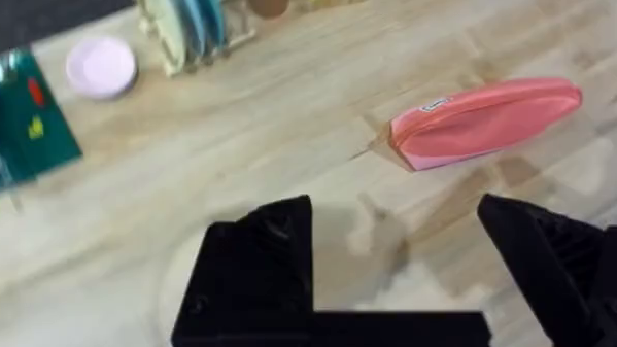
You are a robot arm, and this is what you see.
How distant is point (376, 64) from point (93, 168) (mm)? 386 mm
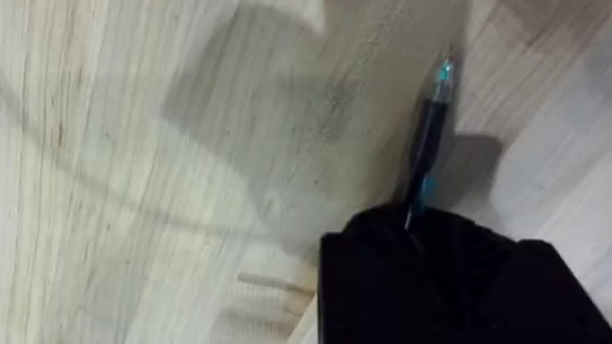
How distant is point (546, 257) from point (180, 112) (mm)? 159 mm
